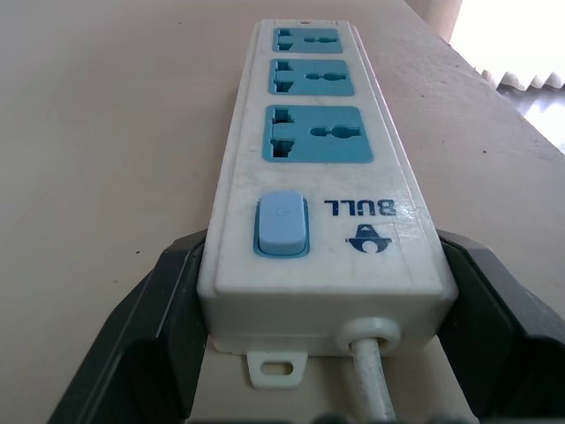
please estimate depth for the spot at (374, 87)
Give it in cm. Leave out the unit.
13.8
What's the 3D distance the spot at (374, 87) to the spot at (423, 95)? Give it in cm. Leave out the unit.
8.1
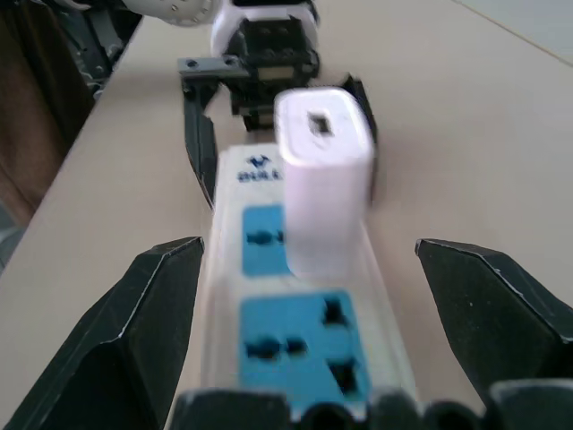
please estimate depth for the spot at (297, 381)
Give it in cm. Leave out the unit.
9.1
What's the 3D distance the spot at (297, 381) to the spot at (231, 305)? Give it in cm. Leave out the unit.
3.0
